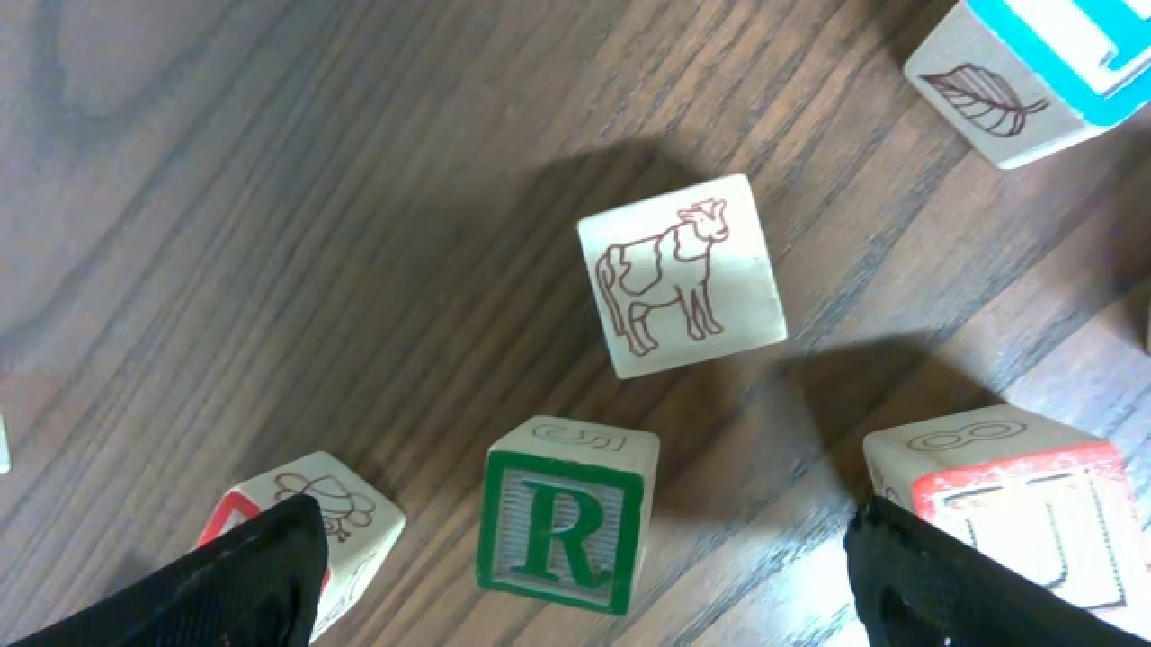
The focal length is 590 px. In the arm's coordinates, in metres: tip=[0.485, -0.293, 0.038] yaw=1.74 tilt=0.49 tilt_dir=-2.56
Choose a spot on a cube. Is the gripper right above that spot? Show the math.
Cube: pixel (569, 478)
Going straight down, the gripper lands at: (585, 511)
Offset right in the picture: about -0.003 m
Offset up in the picture: about 0.006 m
Picture right, in the arm's axes = (cos(yaw), sin(yaw)) = (cos(1.74), sin(1.74)) = (-0.168, 0.986)
Picture up, in the arm's axes = (-sin(yaw), cos(yaw)) = (-0.986, -0.168)
Move = offset right * picture right + offset up * picture up = -0.003 * (-0.168, 0.986) + 0.006 * (-0.986, -0.168) = (-0.005, -0.004) m
Goal = tip + move = (0.485, -0.293) + (-0.005, -0.004) = (0.480, -0.297) m
Distance to move = sqrt((-0.005)^2 + (-0.004)^2) = 0.006 m
Lined up (within 0.02 m)? 0.006 < 0.02, so yes
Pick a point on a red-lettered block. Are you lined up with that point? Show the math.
Red-lettered block: pixel (1000, 475)
Going straight down, the gripper lands at: (585, 511)
Offset right in the picture: about 0.066 m
Offset up in the picture: about 0.011 m
Picture right, in the arm's axes = (cos(yaw), sin(yaw)) = (cos(1.74), sin(1.74)) = (-0.168, 0.986)
Picture up, in the arm's axes = (-sin(yaw), cos(yaw)) = (-0.986, -0.168)
Move = offset right * picture right + offset up * picture up = 0.066 * (-0.168, 0.986) + 0.011 * (-0.986, -0.168) = (-0.022, 0.063) m
Goal = tip + move = (0.485, -0.293) + (-0.022, 0.063) = (0.463, -0.230) m
Distance to move = sqrt((-0.022)^2 + 0.063^2) = 0.067 m
Lined up (within 0.02 m)? 0.067 >= 0.02, so no
